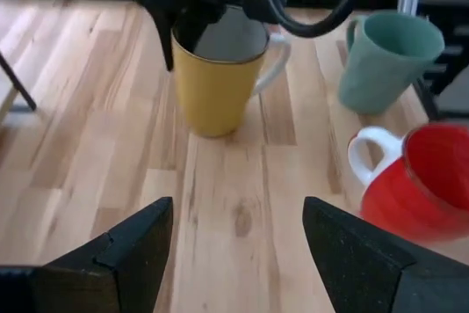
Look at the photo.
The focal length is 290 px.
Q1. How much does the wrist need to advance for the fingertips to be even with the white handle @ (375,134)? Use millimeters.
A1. about 147 mm

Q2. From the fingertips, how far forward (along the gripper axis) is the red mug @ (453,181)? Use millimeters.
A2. about 141 mm

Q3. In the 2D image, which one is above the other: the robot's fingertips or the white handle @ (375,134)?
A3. the white handle @ (375,134)

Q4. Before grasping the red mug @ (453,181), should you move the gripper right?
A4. yep

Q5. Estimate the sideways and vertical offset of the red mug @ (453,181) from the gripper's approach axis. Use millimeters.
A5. right by 207 mm and down by 51 mm

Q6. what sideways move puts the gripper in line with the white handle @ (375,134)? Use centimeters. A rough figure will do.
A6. right by 13 cm

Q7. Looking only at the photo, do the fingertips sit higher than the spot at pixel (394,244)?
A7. yep

